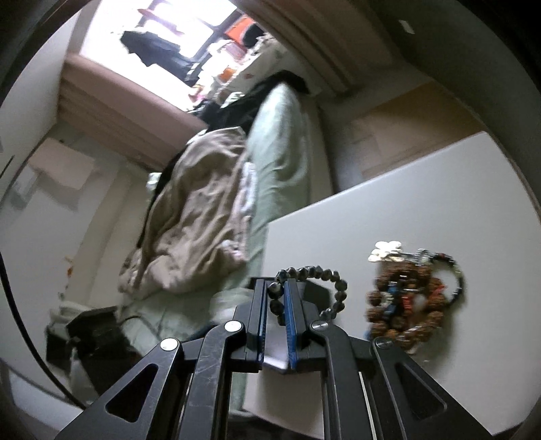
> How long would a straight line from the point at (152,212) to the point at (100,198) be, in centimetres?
Estimated: 163.9 centimetres.
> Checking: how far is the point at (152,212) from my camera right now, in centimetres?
Around 82.5 centimetres.
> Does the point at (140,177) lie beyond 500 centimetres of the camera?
no
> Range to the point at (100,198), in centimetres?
Estimated at 168.8 centimetres.
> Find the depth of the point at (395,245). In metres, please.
About 0.221 metres.
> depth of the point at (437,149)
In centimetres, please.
Its depth is about 60.9 centimetres.
